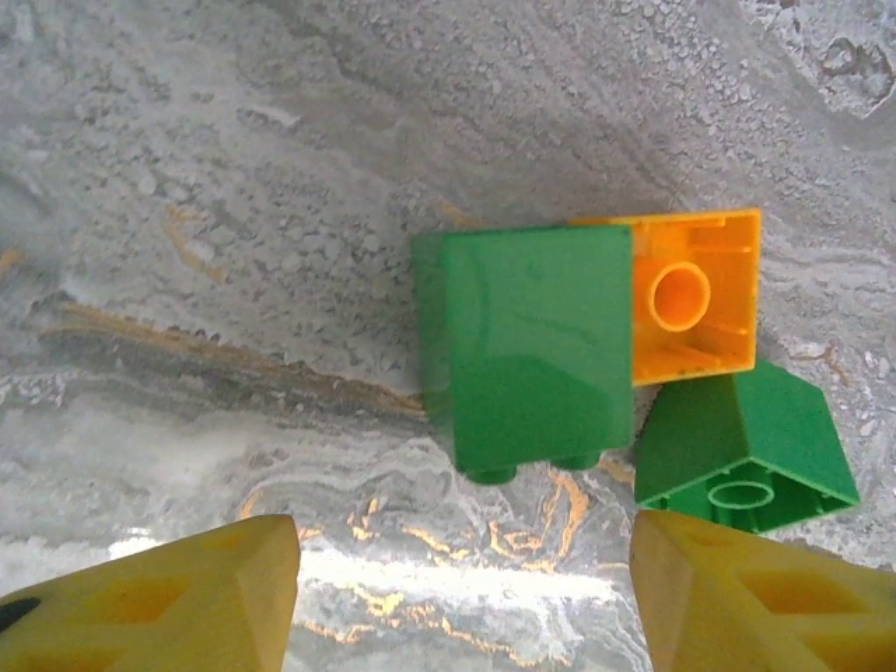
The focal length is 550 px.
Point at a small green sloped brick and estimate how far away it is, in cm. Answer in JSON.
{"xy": [742, 441], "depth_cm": 10.6}
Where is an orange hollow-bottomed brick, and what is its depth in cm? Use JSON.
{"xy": [693, 294], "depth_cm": 10.7}
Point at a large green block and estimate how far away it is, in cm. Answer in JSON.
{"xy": [525, 352], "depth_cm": 8.8}
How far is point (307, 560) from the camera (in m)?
0.120
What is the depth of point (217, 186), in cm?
10.2
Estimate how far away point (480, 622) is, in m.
0.133
